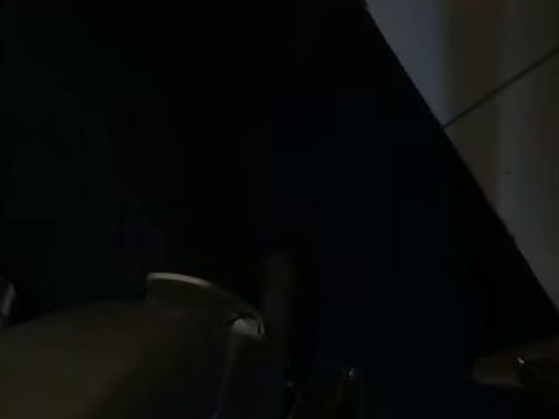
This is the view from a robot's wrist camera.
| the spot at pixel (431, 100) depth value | 639 mm |
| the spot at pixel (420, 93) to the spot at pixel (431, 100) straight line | 13 mm |
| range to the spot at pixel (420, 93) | 642 mm |
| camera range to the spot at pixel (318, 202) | 641 mm |
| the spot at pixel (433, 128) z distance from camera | 636 mm |
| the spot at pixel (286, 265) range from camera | 625 mm |
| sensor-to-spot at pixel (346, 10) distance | 645 mm |
